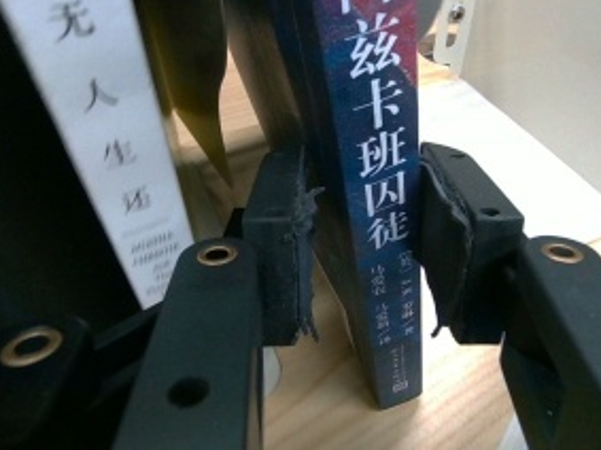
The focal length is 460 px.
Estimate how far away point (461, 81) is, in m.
0.286
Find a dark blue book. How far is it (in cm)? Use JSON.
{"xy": [366, 153], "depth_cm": 7.9}
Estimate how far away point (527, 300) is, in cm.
7.0
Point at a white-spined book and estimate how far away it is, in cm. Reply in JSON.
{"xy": [96, 122], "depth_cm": 6.4}
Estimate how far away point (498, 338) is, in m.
0.087
